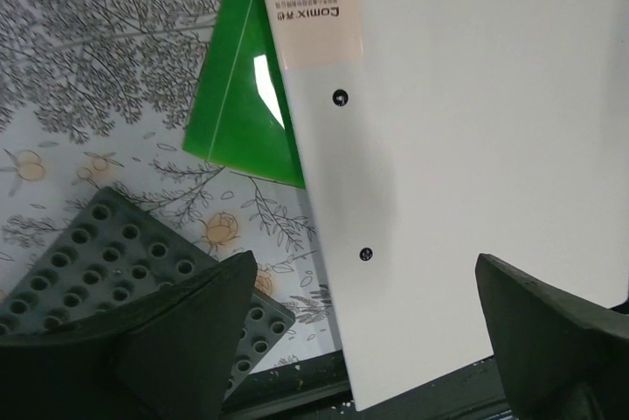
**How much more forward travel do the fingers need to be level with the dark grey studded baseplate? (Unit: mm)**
26 millimeters

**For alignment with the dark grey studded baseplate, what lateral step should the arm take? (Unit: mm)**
Left 128 millimeters

